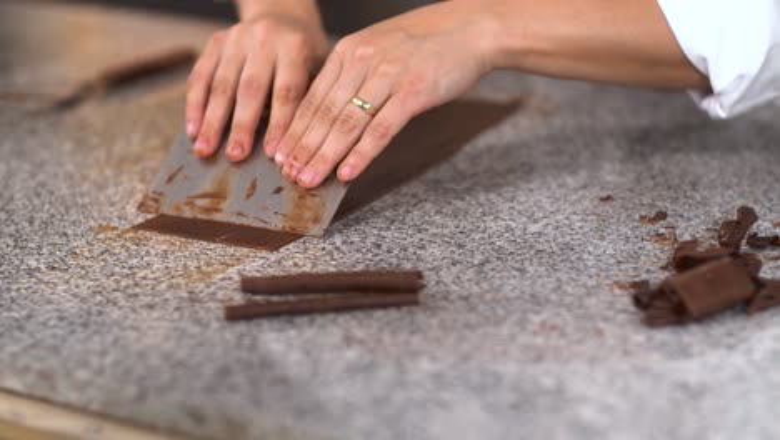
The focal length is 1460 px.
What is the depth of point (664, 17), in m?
0.91
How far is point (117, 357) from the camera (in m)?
0.74
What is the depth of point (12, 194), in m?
0.97
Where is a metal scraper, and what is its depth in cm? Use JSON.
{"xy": [239, 192], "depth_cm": 91.0}
